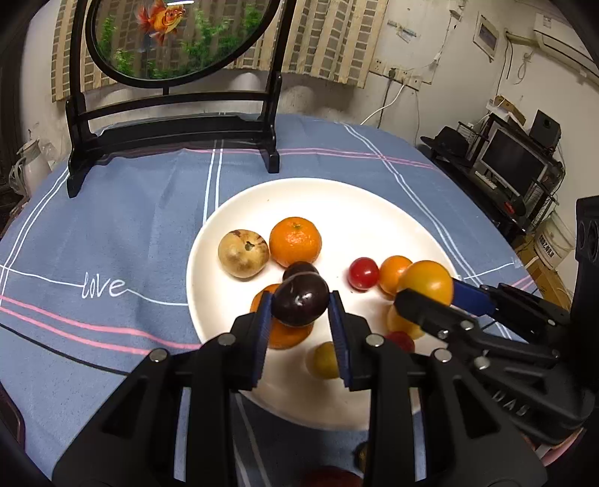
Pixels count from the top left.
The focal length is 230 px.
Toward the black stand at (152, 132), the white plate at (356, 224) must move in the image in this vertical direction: up.
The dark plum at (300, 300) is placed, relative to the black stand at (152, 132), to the right in this shot.
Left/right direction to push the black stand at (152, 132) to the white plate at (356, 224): right.
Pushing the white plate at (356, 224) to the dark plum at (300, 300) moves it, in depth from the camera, closer
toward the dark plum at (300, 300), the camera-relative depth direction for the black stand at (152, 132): closer
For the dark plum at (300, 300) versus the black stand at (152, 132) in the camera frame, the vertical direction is down.
